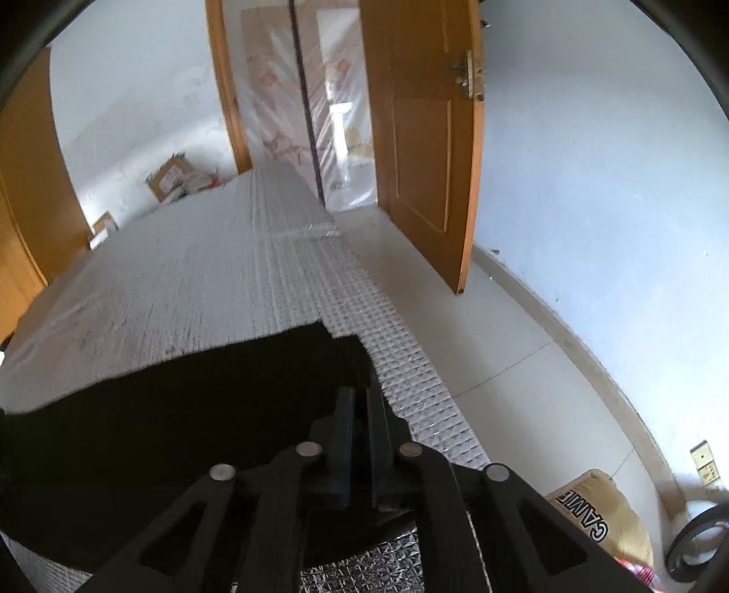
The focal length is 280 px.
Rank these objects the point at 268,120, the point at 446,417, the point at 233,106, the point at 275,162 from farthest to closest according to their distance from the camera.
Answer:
1. the point at 268,120
2. the point at 233,106
3. the point at 275,162
4. the point at 446,417

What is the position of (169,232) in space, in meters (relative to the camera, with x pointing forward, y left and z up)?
(0.342, 0.299, 0.135)

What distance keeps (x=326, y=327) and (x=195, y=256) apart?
0.688ft

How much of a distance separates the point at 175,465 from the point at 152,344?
0.12 m

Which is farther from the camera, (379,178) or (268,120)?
(379,178)

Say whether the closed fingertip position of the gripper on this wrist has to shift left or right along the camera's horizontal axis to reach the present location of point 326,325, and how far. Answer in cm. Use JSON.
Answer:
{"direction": "left", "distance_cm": 2.3}

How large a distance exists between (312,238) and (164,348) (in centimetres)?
16.4

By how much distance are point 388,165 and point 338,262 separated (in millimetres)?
1519

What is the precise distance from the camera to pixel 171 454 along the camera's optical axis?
10.7cm

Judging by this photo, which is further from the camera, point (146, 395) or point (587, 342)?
point (587, 342)

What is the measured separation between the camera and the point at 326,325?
0.573 ft

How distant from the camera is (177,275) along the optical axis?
0.796 feet

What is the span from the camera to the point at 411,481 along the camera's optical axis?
0.208ft

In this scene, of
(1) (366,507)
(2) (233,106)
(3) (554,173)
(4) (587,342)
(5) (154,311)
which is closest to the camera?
(1) (366,507)

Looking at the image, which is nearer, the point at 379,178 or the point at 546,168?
the point at 546,168

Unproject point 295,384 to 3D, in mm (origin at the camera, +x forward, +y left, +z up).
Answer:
(132, 33, -32)

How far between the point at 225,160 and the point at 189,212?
1021 mm

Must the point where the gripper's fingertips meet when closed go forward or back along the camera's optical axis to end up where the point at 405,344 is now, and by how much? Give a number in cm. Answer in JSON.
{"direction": "forward", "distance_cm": 3.0}

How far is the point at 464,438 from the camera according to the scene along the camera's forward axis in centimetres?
11.6

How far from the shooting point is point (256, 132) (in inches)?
50.26

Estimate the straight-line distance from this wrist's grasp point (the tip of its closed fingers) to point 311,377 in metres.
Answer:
0.03

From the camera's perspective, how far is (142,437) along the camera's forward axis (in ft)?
0.37

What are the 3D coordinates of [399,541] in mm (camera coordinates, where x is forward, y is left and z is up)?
(86, -15, -90)

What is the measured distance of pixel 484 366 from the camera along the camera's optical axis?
3.014ft

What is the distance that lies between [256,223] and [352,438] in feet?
0.95

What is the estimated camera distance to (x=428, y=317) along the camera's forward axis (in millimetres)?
1112

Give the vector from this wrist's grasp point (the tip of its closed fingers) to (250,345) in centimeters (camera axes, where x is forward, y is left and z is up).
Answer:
(2.6, 6.7, 2.1)
